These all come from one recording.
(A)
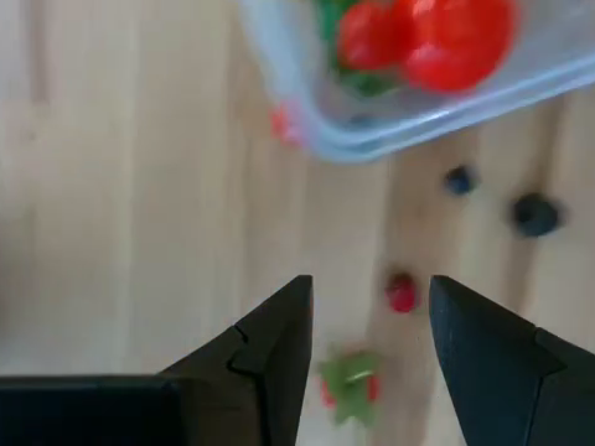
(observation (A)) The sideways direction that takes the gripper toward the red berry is right.
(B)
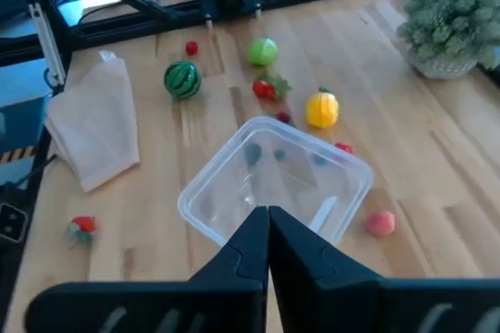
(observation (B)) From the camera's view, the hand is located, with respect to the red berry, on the right.
